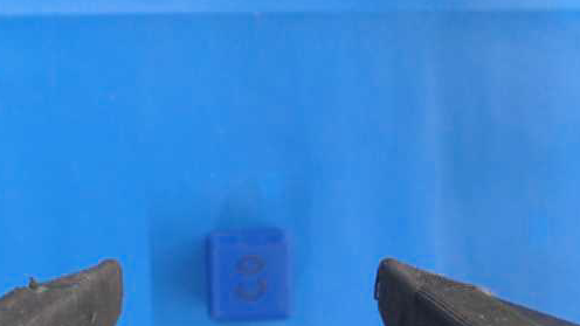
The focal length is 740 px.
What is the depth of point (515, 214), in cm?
37.0
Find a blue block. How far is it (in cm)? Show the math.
Position in the image: (246, 259)
Edges: (247, 230), (249, 318)
Span in the image = √((249 − 247)² + (318 − 230)²) = 88 px
Actual span ≈ 4.0 cm
Distance = focal length × actual span / span in the image = 740 × 4.0 / 88 = 33.6 cm
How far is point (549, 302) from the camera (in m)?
0.373
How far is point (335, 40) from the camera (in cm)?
36.4
